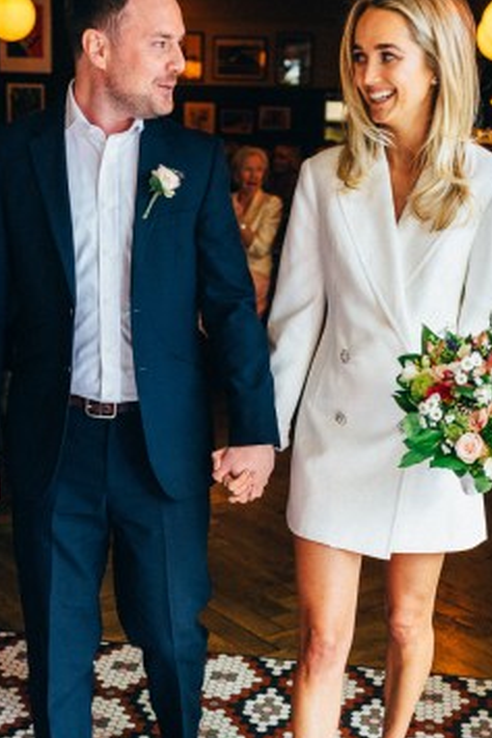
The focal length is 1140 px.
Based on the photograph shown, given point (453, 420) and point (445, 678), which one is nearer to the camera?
point (453, 420)

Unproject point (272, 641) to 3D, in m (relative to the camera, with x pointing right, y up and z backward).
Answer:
(0.09, -0.89, -3.65)

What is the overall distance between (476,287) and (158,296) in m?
0.61

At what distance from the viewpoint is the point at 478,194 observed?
84.7 inches

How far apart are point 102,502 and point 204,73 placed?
36.7 ft

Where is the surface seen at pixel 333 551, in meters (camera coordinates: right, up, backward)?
(0.17, -0.36, -2.24)

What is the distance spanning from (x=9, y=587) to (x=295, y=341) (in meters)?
2.11

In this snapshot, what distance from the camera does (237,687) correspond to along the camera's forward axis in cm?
330

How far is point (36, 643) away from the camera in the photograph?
2373 millimetres

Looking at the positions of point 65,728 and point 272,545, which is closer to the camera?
point 65,728

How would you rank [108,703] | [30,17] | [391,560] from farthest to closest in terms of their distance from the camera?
1. [30,17]
2. [108,703]
3. [391,560]

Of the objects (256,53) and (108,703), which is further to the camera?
(256,53)

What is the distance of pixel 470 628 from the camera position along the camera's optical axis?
3806mm

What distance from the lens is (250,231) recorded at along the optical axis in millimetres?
6823

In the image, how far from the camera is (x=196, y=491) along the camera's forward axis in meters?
2.40

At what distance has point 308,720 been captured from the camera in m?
2.24

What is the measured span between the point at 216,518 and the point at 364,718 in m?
1.82

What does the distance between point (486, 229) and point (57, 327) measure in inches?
33.4

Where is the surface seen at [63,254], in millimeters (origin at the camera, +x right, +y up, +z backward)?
(-352, 219, -2201)

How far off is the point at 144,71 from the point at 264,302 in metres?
4.93

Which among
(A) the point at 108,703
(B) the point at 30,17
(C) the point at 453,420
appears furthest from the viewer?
(B) the point at 30,17

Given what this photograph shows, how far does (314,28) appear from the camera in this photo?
519 inches

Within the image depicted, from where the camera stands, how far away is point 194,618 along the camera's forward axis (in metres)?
2.48
